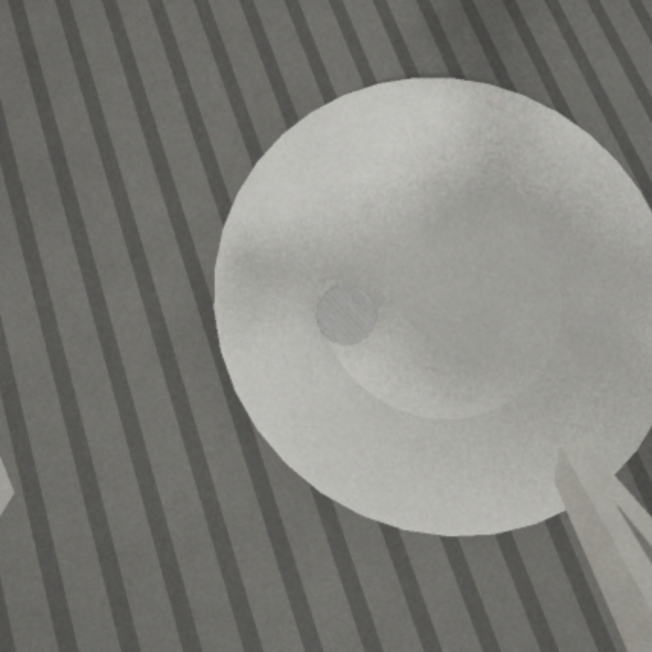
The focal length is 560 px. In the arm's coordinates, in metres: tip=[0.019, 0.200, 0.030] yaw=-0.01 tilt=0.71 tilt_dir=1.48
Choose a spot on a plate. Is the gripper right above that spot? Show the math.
Plate: at (463, 297)
Going straight down, the gripper lands at: (293, 446)
Error right in the image ≈ 0.060 m
Error up in the image ≈ 0.048 m
Image right, in the arm's axes = (cos(yaw), sin(yaw)) = (cos(-0.01), sin(-0.01)) = (1.000, -0.010)
Image up, in the arm's axes = (-sin(yaw), cos(yaw)) = (0.010, 1.000)
Move = error right * image right + error up * image up = 0.060 * (1.000, -0.010) + 0.048 * (0.010, 1.000) = (0.060, 0.047) m
Goal = tip + move = (0.019, 0.200) + (0.060, 0.047) = (0.079, 0.247) m
Length of the move = sqrt(0.060^2 + 0.047^2) = 0.076 m
Lined up (within 0.02 m)? 0.076 >= 0.02, so no
